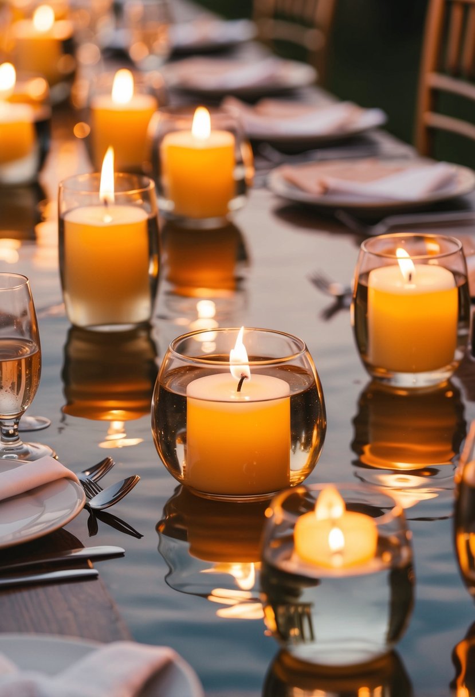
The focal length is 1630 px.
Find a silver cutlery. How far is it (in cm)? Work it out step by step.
Pixel: (109, 493)
Edges: (86, 503), (139, 480)
Apparent size = √((139 - 86)² + (503 - 480)²) = 58 px
Physical size ≈ 4.2 cm
Depth = focal length × physical size / apparent size = 1630 × 4.2 / 58 = 118.0 cm
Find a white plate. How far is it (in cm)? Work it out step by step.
Pixel: (251, 90)
Edges: (165, 80), (314, 80)
Apparent size = 314 - 165 = 149 px
Physical size ≈ 23.2 cm
Depth = focal length × physical size / apparent size = 1630 × 23.2 / 149 = 253.8 cm
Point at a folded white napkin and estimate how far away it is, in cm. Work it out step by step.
Pixel: (372, 180)
Edges: (282, 176), (455, 180)
Apparent size = √((455 - 282)² + (180 - 176)²) = 173 px
Physical size ≈ 19.8 cm
Depth = focal length × physical size / apparent size = 1630 × 19.8 / 173 = 186.6 cm
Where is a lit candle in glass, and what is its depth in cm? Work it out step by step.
Pixel: (238, 431)
Edges: (236, 493), (242, 328)
Apparent size = √((242 - 236)² + (493 - 328)²) = 165 px
Physical size ≈ 11.6 cm
Depth = focal length × physical size / apparent size = 1630 × 11.6 / 165 = 114.6 cm
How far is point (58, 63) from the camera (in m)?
2.610
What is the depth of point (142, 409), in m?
1.337
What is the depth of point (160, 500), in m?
1.175
